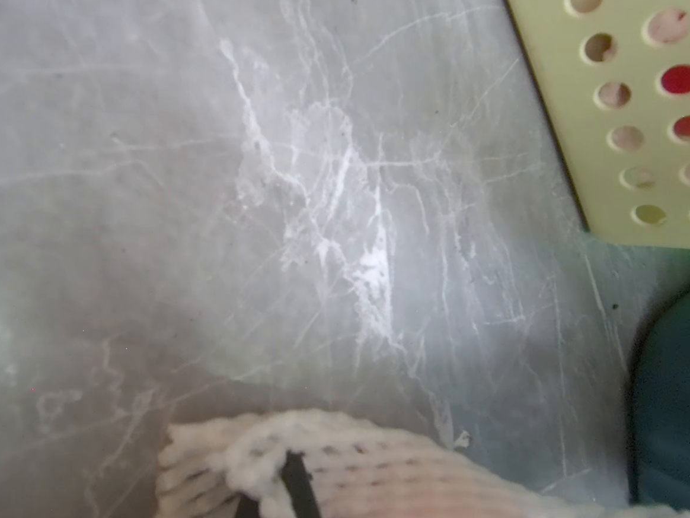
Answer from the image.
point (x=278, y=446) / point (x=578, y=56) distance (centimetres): 14.0
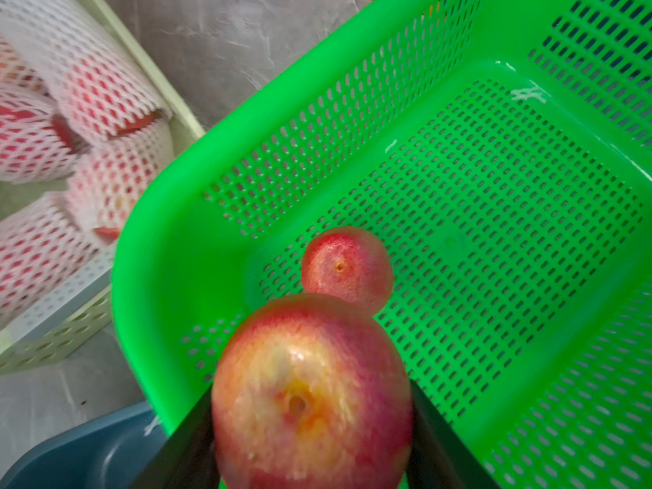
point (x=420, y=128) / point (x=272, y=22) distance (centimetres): 19.6
